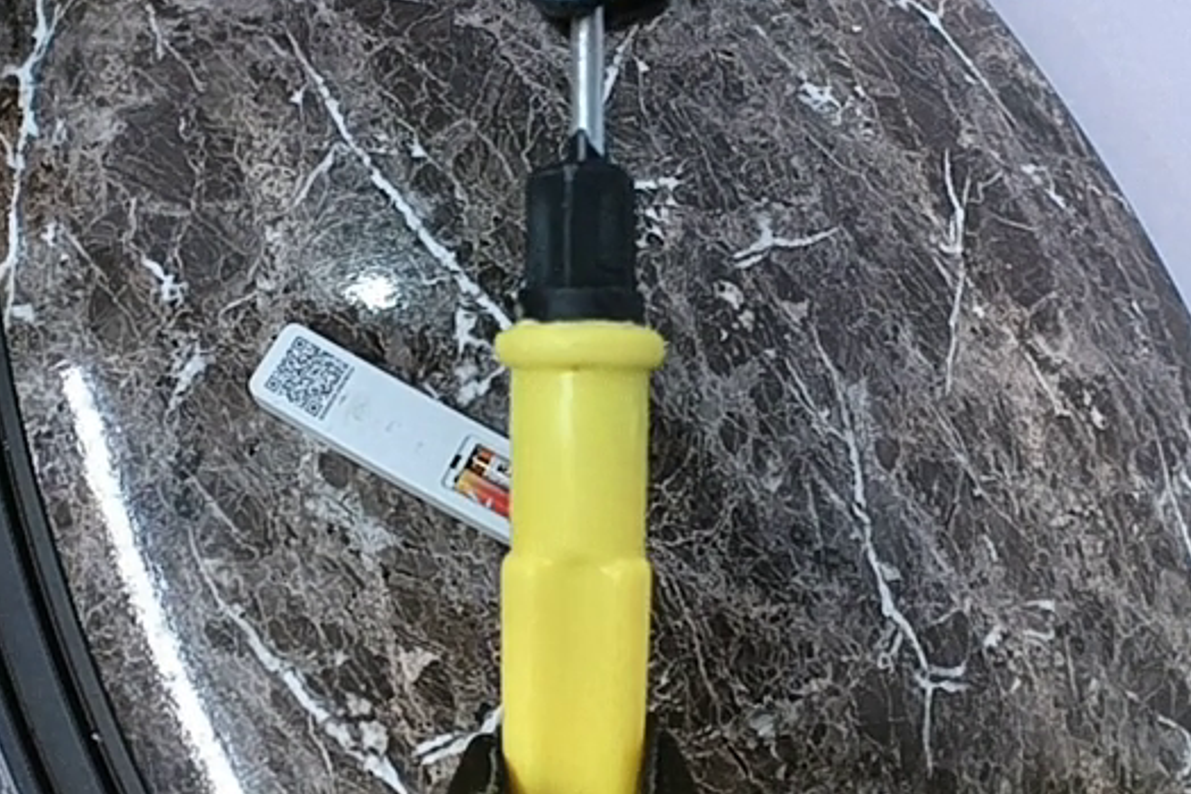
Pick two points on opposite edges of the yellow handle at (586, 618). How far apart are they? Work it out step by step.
Real size: about 1.6 cm
Endpoints: (503, 618), (648, 618)
Size in pixels = 648 - 503 = 145 px
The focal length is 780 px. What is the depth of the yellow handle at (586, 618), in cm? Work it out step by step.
Distance = focal length * real size / size in pixels = 780 * 1.6 / 145 = 8.6 cm
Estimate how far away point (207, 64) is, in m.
0.361
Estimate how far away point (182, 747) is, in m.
0.258
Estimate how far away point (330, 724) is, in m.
0.275
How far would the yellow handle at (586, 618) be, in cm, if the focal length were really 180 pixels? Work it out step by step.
Distance = focal length * real size / size in pixels = 180 * 1.6 / 145 = 2.0 cm
